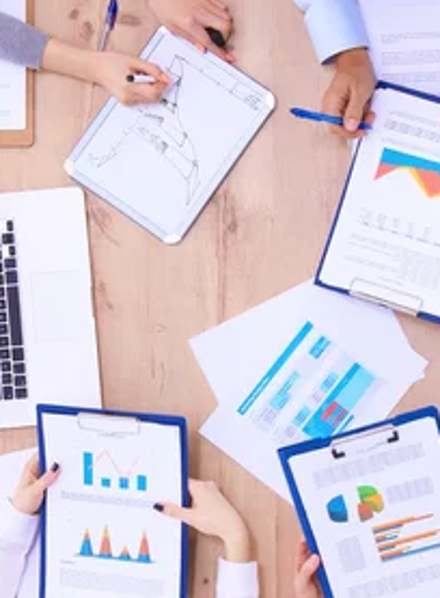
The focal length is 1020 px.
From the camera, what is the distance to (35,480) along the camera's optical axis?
1.33 metres

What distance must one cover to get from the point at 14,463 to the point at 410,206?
0.61 metres

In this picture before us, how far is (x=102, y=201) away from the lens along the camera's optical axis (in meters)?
1.35

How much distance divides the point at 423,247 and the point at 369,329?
0.12 metres

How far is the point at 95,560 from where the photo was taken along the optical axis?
1.32 meters

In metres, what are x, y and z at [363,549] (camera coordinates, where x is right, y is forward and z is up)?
(0.18, 1.27, -0.31)

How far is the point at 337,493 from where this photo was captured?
1.27 meters

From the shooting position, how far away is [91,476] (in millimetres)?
1324

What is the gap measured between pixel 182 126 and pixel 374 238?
291 millimetres

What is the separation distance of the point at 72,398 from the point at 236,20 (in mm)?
537

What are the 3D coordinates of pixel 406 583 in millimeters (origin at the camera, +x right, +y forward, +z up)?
(234, 1266, -356)

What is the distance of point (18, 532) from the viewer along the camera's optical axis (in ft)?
4.29

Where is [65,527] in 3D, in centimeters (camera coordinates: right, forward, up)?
(-20, 132, -29)

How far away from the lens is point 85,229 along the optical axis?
135cm

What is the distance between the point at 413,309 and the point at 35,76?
579 millimetres

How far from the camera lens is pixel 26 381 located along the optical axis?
4.42 ft

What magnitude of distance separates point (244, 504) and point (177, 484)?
0.09m

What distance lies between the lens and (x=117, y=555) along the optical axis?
131 cm
